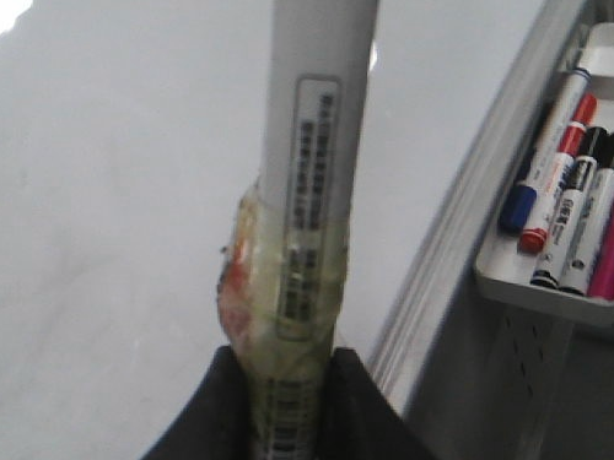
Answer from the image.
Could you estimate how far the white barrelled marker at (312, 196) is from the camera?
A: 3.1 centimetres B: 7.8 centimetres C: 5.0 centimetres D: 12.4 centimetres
B
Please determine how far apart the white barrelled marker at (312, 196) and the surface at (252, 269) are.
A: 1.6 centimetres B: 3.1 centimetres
A
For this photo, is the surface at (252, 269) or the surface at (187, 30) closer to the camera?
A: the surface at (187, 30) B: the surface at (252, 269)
B
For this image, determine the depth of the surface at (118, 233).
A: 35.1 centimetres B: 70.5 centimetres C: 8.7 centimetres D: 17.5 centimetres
D
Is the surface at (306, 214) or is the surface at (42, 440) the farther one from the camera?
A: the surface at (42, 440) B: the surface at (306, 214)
A
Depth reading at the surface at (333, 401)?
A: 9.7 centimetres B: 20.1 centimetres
A
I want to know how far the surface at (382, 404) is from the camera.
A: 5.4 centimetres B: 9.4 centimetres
B
